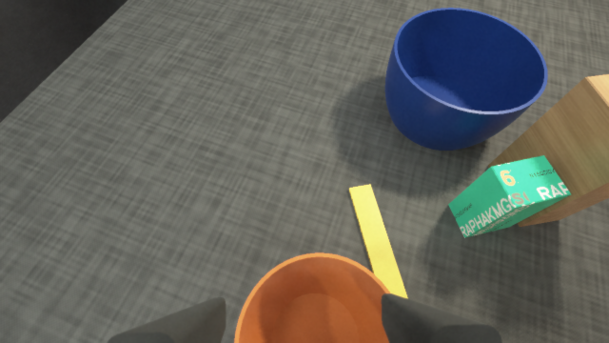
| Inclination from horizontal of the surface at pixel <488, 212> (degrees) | 90 |
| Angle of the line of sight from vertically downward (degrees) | 28 |
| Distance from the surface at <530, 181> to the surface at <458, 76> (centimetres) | 18.8 |
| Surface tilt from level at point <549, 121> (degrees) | 90 |
